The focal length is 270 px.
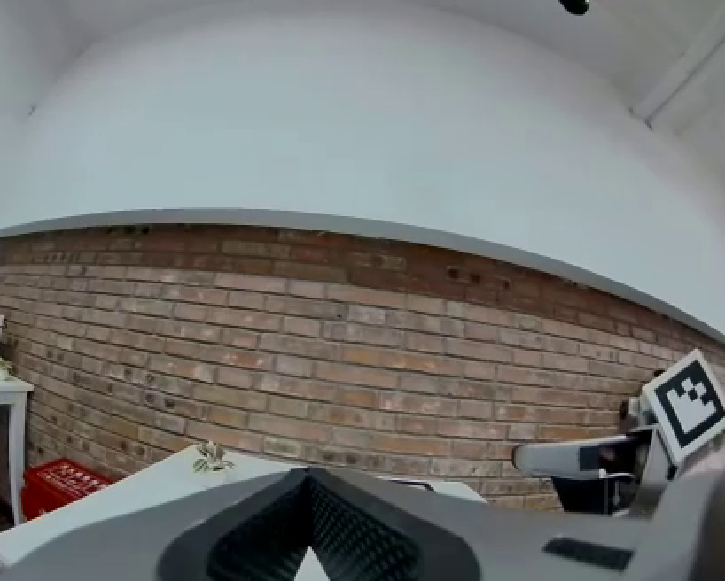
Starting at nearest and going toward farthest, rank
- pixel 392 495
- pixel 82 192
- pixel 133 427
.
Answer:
1. pixel 392 495
2. pixel 133 427
3. pixel 82 192

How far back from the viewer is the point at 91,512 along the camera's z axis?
172 mm

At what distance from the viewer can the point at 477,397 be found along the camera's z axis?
74.9 centimetres

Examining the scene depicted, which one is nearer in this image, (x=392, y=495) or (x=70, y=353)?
(x=392, y=495)

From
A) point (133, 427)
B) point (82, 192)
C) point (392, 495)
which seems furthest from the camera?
point (82, 192)

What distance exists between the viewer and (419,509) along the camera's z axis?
2.66 inches

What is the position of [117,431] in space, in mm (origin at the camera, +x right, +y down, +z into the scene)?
(-762, 436, 545)

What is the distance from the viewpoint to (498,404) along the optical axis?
2.463 feet

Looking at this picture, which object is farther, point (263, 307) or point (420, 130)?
point (420, 130)

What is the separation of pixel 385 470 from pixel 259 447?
0.361 m

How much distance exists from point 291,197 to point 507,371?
2.671 ft

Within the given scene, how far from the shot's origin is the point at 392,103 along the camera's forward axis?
0.853m

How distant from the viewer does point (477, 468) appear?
0.683 meters

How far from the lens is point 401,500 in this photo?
0.074 m

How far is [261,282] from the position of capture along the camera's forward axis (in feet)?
2.510

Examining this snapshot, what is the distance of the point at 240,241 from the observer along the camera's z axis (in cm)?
79.6

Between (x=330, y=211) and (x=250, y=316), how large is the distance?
0.373m

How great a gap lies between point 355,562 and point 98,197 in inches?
45.43

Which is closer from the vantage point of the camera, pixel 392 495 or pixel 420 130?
pixel 392 495

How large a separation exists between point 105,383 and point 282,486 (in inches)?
38.26

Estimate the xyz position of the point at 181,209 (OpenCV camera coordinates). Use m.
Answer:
(-0.516, -0.258, 0.668)

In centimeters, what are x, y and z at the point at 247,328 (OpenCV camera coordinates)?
(-33.1, 10.7, 71.7)

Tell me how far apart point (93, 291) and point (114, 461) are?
2.046 feet
